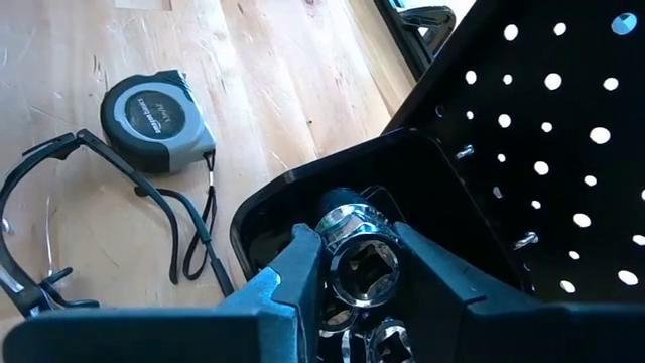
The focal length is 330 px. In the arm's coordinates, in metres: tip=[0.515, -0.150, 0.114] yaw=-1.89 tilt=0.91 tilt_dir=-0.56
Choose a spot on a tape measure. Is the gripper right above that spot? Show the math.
Tape measure: pixel (156, 115)
Spot straight below the gripper: (360, 238)
Offset right in the picture ~ -0.098 m
Offset up in the picture ~ 0.098 m
Picture right, in the arm's axes = (cos(yaw), sin(yaw)) = (cos(-1.89), sin(-1.89)) = (-0.314, -0.949)
Picture up, in the arm's axes = (-sin(yaw), cos(yaw)) = (0.949, -0.314)
Move = offset right * picture right + offset up * picture up = -0.098 * (-0.314, -0.949) + 0.098 * (0.949, -0.314) = (0.124, 0.062) m
Target = tip + move = (0.515, -0.150) + (0.124, 0.062) = (0.639, -0.088) m
Distance to move = sqrt(0.124**2 + 0.062**2) = 0.139 m
Lined up (within 0.02 m)? 0.139 >= 0.02, so no
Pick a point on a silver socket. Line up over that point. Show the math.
Silver socket: pixel (355, 263)
Spot straight below the gripper: (360, 238)
Offset right in the picture ~ -0.007 m
Offset up in the picture ~ -0.013 m
Picture right, in the arm's axes = (cos(yaw), sin(yaw)) = (cos(-1.89), sin(-1.89)) = (-0.314, -0.949)
Picture up, in the arm's axes = (-sin(yaw), cos(yaw)) = (0.949, -0.314)
Move = offset right * picture right + offset up * picture up = -0.007 * (-0.314, -0.949) + (-0.013) * (0.949, -0.314) = (-0.010, 0.011) m
Target = tip + move = (0.515, -0.150) + (-0.010, 0.011) = (0.505, -0.139) m
Distance to move = sqrt((-0.010)**2 + 0.011**2) = 0.015 m
Lined up before moving (within 0.02 m)? 0.015 < 0.02, so yes
